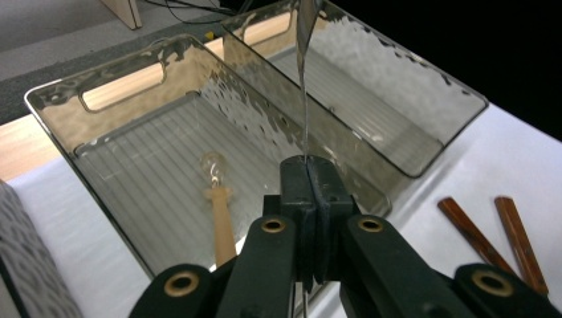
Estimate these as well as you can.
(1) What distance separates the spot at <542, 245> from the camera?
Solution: Around 0.290m
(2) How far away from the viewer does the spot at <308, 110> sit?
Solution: Around 0.272m
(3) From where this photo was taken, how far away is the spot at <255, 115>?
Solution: Around 0.285m
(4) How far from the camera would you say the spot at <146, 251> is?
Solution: Around 0.239m
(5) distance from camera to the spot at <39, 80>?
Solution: Around 1.201m
